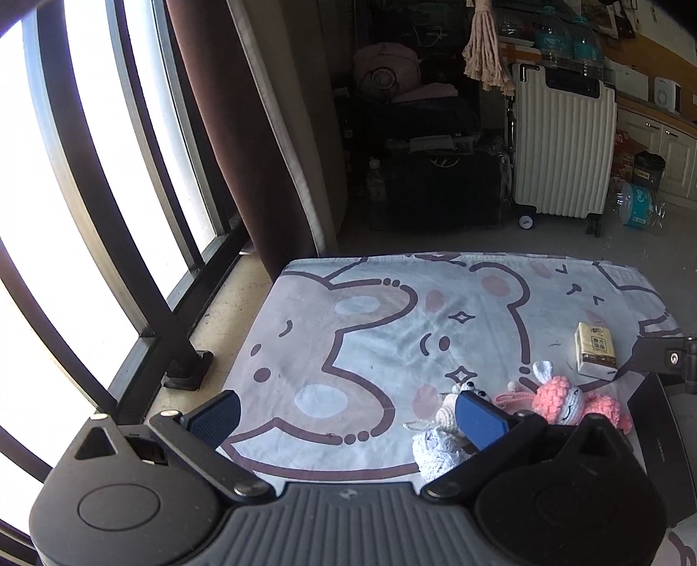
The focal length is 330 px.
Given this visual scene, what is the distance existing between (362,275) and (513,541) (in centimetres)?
49.5

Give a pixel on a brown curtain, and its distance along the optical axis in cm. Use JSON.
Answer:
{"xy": [244, 130], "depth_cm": 39.9}

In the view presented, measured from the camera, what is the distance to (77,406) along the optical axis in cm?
29.4

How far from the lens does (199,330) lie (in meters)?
0.592

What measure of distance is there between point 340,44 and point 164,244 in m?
1.307

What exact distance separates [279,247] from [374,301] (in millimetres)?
220

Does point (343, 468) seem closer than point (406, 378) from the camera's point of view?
Yes

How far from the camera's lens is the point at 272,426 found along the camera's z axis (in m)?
0.352

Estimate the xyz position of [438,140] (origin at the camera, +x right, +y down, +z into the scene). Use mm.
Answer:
(257, -502, 795)

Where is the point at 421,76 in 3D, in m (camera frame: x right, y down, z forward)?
(0.229, -0.741, 0.777)

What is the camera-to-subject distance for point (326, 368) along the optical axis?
40.1 centimetres

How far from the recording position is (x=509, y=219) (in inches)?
37.69

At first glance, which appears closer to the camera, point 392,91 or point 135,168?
point 135,168

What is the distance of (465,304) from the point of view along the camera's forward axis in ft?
1.470

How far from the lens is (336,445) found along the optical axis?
0.321 metres

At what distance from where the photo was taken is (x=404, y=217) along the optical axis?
35.66 inches

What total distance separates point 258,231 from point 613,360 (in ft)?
1.890

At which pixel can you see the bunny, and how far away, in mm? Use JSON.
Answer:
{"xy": [562, 400], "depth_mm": 258}

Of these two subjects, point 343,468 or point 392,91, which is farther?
point 392,91
